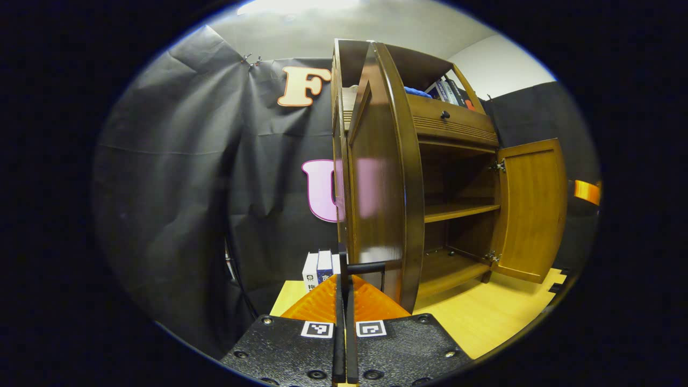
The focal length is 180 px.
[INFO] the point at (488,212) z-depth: 19 inches
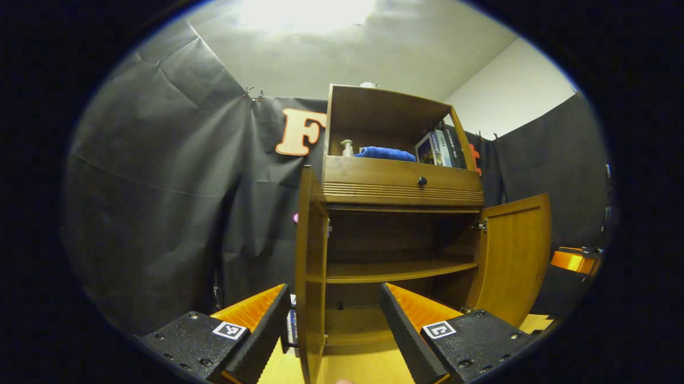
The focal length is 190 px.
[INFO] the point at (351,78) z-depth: 68 inches
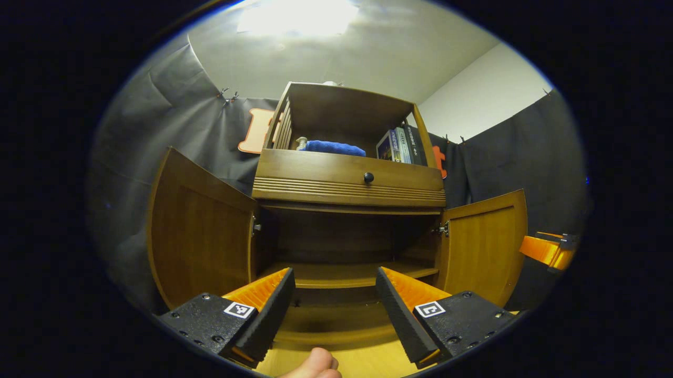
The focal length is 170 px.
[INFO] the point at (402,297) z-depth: 3 inches
